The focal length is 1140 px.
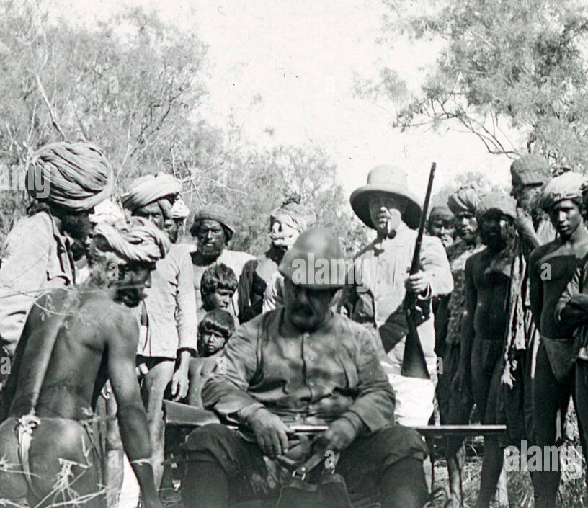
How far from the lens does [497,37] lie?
30.2 ft

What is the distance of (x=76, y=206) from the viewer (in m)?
5.91

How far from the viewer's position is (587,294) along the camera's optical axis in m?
6.26

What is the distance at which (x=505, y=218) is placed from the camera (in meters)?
7.23

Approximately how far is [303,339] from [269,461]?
638 mm

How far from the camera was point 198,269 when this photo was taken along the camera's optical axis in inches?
299

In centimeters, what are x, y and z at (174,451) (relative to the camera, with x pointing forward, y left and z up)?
(612, 65, -107)

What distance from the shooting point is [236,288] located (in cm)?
749

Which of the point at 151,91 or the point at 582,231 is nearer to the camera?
the point at 582,231

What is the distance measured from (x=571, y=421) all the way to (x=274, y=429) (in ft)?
10.2

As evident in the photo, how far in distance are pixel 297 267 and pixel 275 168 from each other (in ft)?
9.96

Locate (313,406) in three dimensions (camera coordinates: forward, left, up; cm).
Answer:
(567, -10, -76)

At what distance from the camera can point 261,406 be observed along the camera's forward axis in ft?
18.3

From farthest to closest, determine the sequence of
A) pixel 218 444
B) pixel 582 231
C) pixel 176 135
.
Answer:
pixel 176 135, pixel 582 231, pixel 218 444

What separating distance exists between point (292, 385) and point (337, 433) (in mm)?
412

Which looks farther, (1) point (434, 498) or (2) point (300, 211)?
(2) point (300, 211)

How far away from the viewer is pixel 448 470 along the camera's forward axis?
7.26 m

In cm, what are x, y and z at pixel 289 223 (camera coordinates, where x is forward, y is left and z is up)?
(769, 3, 20)

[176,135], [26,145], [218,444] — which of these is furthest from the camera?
[176,135]

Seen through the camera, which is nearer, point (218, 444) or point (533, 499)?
point (218, 444)

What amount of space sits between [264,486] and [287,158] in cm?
334

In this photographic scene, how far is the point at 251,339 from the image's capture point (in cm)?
574

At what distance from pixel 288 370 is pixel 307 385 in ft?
0.40
